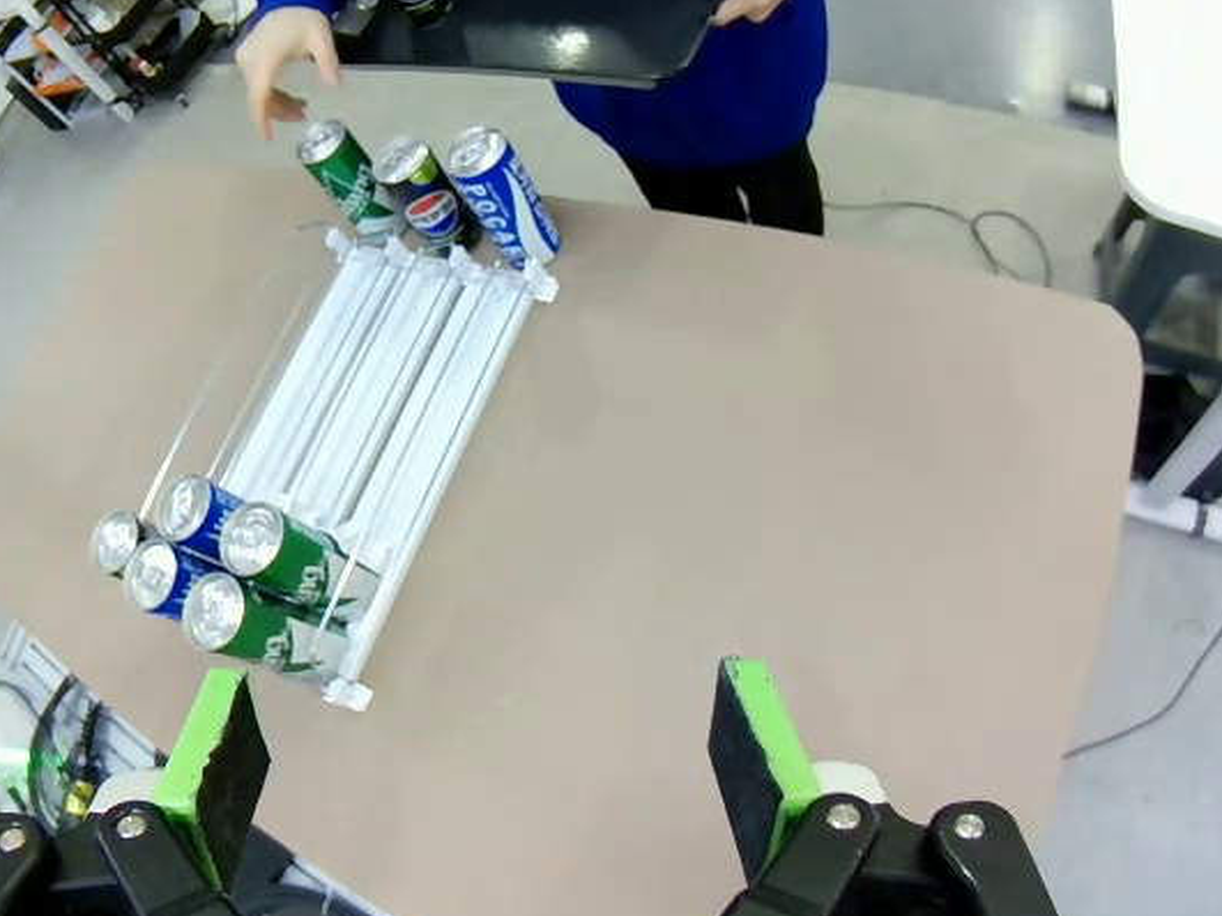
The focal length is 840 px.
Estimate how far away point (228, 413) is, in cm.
78.8
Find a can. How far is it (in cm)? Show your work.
Position in the image: (486, 169)
Edges: (474, 213), (531, 182)
Apparent size = sqrt((531 - 474)^2 + (213 - 182)^2) = 65 px
True size: about 5.1 cm
Depth = focal length * true size / apparent size = 840 * 5.1 / 65 = 65.9 cm
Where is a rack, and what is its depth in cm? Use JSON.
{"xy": [348, 438], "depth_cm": 70.8}
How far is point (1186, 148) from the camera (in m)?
0.528
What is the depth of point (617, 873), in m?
0.487
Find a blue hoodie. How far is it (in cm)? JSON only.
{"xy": [742, 104], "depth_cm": 85.7}
